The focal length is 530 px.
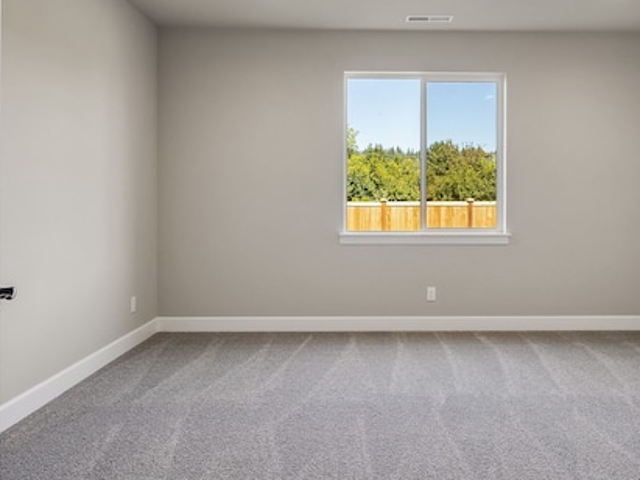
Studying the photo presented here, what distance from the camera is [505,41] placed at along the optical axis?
14.5ft

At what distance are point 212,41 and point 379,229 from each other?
7.14ft

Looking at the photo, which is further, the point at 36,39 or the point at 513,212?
the point at 513,212

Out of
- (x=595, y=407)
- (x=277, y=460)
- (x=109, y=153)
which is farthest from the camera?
(x=109, y=153)

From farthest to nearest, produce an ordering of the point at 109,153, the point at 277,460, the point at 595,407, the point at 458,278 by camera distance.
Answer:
the point at 458,278
the point at 109,153
the point at 595,407
the point at 277,460

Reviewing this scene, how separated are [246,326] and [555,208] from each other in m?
2.87

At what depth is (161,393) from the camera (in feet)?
10.7

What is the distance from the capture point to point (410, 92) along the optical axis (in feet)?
15.2

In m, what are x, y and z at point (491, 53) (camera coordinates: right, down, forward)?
(1.50, -1.63, 4.45)

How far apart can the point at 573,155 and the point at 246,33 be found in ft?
9.97

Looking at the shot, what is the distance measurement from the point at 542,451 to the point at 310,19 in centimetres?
350

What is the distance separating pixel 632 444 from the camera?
2377 millimetres

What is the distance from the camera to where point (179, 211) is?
4.71 metres

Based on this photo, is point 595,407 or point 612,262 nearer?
point 595,407

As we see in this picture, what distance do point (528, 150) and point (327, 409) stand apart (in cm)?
289

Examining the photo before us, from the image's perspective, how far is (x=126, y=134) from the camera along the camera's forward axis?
4.12 metres

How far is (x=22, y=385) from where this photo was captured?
295 centimetres

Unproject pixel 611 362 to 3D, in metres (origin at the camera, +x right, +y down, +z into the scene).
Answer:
(2.05, 0.86, 3.62)

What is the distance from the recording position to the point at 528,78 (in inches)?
175

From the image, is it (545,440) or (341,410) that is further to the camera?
(341,410)

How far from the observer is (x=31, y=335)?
9.94 ft

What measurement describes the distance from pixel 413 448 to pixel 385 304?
7.38 ft

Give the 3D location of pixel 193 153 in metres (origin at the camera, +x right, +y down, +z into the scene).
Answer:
(-1.07, -0.75, 4.67)
